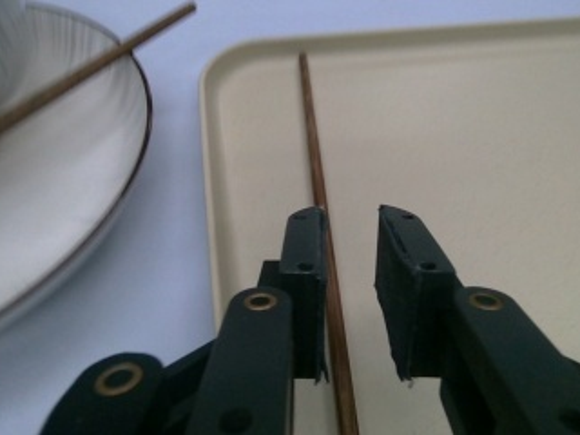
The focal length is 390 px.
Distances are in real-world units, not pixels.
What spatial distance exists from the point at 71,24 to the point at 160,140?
68 mm

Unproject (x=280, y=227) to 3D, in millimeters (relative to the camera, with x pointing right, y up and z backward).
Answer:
(-4, -4, -157)

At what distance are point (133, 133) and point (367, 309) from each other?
11.4 cm

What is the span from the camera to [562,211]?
16.3 centimetres

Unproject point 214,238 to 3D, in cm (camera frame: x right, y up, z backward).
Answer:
(-2.6, -0.7, -14.1)

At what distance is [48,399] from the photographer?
0.12 metres

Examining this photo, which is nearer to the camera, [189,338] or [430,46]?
[189,338]

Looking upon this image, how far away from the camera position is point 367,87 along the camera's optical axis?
0.21 m

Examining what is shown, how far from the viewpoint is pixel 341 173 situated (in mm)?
173

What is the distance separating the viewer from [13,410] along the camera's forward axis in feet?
0.41

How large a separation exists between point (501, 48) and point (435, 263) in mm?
214

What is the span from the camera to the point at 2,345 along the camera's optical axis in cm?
13.4

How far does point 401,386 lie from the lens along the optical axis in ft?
0.41

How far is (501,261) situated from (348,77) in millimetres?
123

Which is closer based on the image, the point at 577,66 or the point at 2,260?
the point at 2,260

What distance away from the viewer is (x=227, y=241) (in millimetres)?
152

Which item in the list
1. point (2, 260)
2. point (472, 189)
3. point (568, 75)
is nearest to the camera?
point (2, 260)

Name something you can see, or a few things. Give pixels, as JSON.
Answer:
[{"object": "stick", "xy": [319, 203]}]
